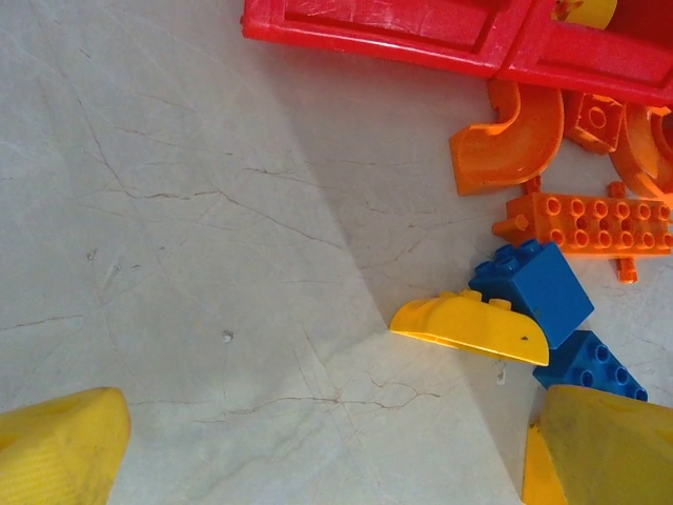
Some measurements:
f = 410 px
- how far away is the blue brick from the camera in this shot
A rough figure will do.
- 18 centimeters
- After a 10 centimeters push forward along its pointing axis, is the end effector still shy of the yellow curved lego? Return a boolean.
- False
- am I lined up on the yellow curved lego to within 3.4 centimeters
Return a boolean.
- False
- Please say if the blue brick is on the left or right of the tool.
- Right
